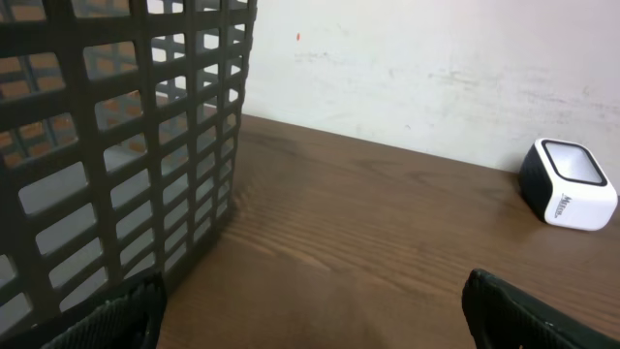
**What's the range from the camera to the grey basket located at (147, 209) in inches? Just the number.**
7.7

**Camera view: the grey basket left or right of the gripper?**
left

